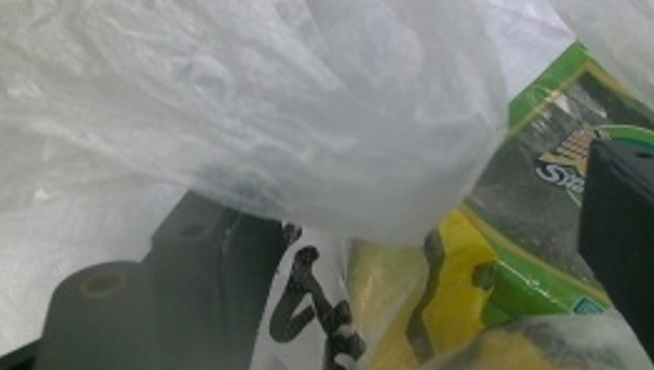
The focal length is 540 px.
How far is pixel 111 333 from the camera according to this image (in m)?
0.062

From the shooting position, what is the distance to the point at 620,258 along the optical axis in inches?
3.12

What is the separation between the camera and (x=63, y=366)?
59 millimetres

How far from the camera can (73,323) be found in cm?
6.3

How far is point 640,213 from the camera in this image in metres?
0.074

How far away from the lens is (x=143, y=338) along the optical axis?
6.1 centimetres
